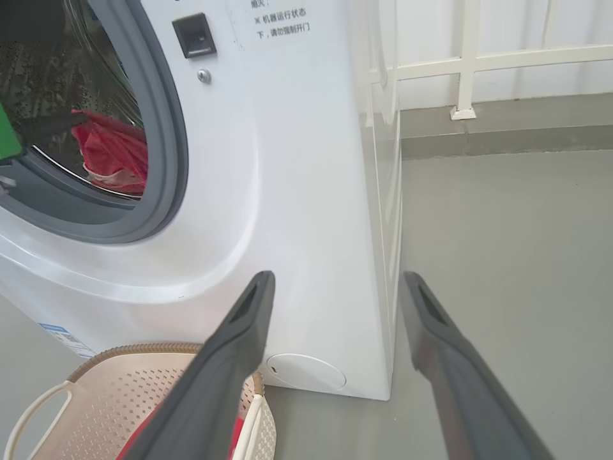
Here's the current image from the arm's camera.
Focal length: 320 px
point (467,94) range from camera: 31.1 inches.
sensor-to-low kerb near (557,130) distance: 28.0 inches.
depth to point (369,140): 7.7 inches.
